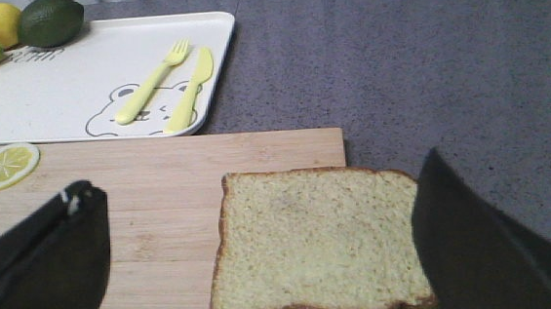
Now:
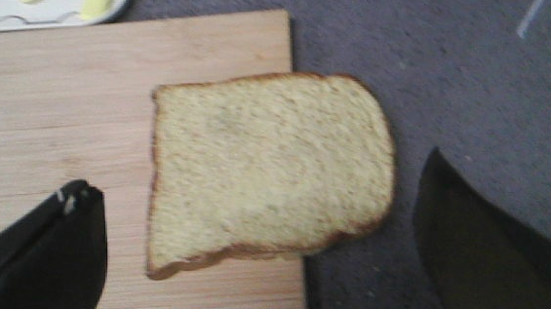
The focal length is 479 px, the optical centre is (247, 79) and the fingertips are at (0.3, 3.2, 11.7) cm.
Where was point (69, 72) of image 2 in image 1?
[151, 169]
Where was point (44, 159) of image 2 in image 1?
[122, 235]
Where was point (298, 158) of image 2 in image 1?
[356, 235]
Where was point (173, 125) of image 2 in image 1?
[239, 203]
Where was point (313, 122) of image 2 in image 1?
[368, 206]
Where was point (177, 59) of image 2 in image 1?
[243, 162]
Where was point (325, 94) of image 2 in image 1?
[378, 185]
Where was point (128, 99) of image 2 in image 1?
[200, 191]
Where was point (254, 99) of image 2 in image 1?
[312, 186]
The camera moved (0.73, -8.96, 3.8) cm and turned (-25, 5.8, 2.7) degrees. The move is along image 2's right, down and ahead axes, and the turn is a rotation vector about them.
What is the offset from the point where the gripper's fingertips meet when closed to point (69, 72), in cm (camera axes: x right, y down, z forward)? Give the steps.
Same point in image 1: (151, 169)
Lens distortion: small
With the camera's turn undone = (151, 169) rotated by (25, -5.8, -2.7) degrees = (97, -38)
Disparity in y = -38 - 72 = -110 px
Pixels from centre = -38 - 79 = -117 px
Depth = (focal length * move down - pixels from centre * move ahead) / disparity = (479 * (-8.96) - (-117) * 3.8) / (-110) = (-4291.84 - (-444.6)) / (-110) = -3847.24 / (-110) = 35.0 cm
Right of the camera = (x - centre x) * depth / focal length = (69 - 247) * 35.0 / 479 = -13.0 cm
Down from the camera = (y - centre y) * depth / focal length = (72 - 79) * 35.0 / 479 = -0.5 cm
From the fingertips = (right, down, depth) - fingertips = (-13.0, -0.5, 35.0) - (0.3, 3.2, 11.7) = (-13.3, -3.7, 23.3) cm
Is that point where the fingertips would close? no
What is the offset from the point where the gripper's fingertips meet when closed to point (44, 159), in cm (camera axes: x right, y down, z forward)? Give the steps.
Same point in image 1: (122, 235)
Lens distortion: small
With the camera's turn undone = (122, 235) rotated by (25, -5.8, -2.7) degrees = (78, 29)
Disparity in y = 29 - 159 = -130 px
Pixels from centre = 29 - 79 = -50 px
Depth = (focal length * move down - pixels from centre * move ahead) / disparity = (479 * (-8.96) - (-50) * 3.8) / (-130) = (-4291.84 - (-190)) / (-130) = -4101.84 / (-130) = 31.6 cm
Right of the camera: about -13.2 cm
Down from the camera: about 5.2 cm
From the fingertips = (right, down, depth) - fingertips = (-13.2, 5.2, 31.6) - (0.3, 3.2, 11.7) = (-13.5, 2.0, 19.9) cm
Is that point where the fingertips would close? no
